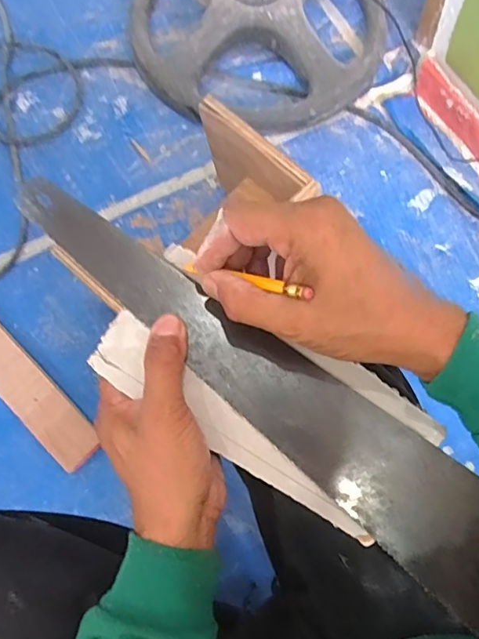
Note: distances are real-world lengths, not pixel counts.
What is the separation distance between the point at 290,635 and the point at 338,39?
1039 mm

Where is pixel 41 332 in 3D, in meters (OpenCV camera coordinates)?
(-0.318, 0.031, 0.880)

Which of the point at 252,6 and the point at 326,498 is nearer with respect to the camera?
the point at 326,498

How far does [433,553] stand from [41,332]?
2.390 feet

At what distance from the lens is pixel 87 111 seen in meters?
1.03

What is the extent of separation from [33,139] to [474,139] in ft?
2.57

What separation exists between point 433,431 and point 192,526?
0.18 meters

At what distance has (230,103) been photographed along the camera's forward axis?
1.02 m

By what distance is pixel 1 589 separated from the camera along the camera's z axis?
1.116 feet

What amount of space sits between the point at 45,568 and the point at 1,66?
971 millimetres

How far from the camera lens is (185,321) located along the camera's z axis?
362 millimetres

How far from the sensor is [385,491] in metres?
0.34

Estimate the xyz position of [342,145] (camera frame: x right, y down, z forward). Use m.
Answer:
(0.193, -0.305, 0.972)

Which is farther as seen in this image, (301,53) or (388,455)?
(301,53)

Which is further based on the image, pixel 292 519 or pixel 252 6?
pixel 252 6

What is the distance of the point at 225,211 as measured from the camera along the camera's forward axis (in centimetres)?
30.5

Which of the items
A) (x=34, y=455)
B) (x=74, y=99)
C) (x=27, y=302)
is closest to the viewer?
(x=34, y=455)

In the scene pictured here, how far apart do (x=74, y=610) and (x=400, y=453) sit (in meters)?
0.26

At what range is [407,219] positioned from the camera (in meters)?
0.91

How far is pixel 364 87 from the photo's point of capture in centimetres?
99.5

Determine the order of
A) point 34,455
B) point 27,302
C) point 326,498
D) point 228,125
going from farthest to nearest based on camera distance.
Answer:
point 27,302 → point 34,455 → point 228,125 → point 326,498

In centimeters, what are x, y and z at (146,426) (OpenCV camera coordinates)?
(-5.8, 7.0, 32.7)

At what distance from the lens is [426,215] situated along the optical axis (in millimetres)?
909
